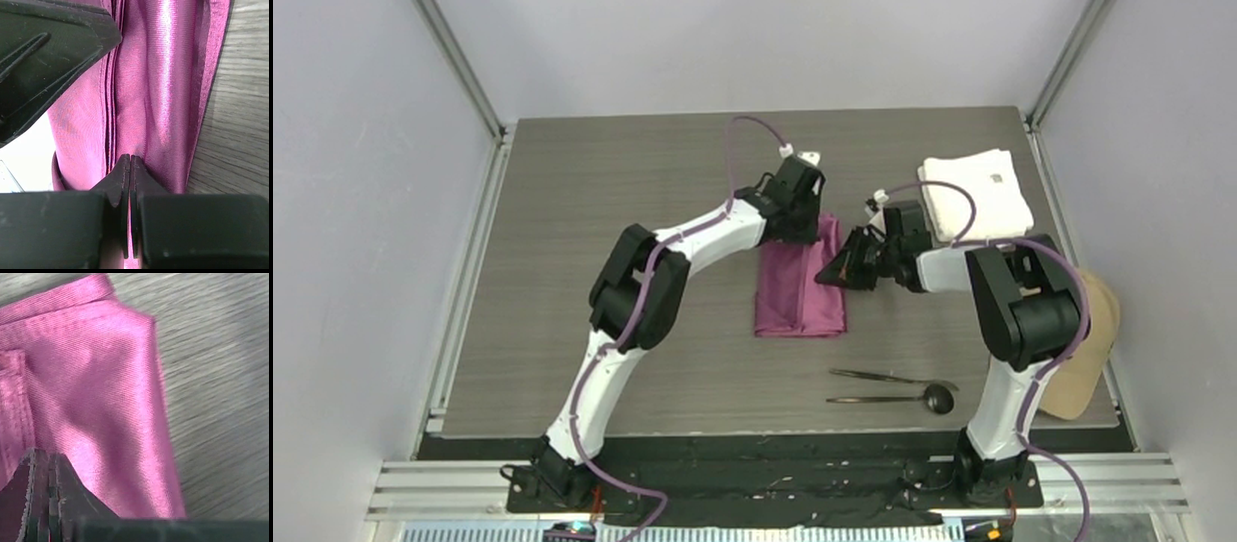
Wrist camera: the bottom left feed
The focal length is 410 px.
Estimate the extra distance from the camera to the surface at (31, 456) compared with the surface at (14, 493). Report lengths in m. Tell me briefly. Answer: About 0.037 m.
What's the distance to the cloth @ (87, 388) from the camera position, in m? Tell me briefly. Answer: Depth: 0.154 m.
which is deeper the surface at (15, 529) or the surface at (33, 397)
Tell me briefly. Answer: Farther: the surface at (33, 397)
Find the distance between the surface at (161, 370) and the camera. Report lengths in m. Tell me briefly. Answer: Somewhere near 0.169 m.
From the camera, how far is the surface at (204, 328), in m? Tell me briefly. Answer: It's roughly 0.180 m from the lens.
